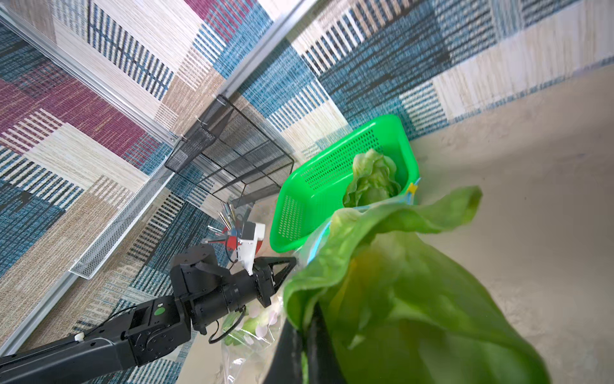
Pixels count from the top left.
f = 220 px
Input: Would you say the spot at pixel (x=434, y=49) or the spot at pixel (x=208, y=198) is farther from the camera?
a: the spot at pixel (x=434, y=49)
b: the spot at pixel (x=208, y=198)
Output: b
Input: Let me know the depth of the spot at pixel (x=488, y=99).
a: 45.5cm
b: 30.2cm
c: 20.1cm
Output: a
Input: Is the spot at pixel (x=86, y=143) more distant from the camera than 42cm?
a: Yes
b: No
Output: a
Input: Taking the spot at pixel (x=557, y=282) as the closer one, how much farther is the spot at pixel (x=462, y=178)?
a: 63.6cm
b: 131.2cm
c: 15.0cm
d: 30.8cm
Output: c
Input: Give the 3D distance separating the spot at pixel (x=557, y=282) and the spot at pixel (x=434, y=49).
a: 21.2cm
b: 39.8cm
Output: b
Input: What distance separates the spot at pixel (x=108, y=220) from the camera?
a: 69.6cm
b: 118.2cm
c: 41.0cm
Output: a
